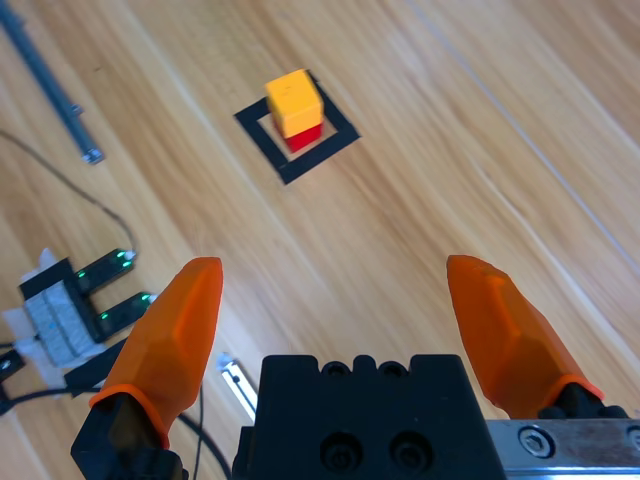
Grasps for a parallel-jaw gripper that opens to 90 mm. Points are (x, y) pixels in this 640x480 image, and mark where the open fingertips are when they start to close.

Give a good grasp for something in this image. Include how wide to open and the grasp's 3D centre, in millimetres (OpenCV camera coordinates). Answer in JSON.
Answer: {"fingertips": [[264, 135], [326, 93]], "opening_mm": 77, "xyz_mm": [-24, -132, 386]}

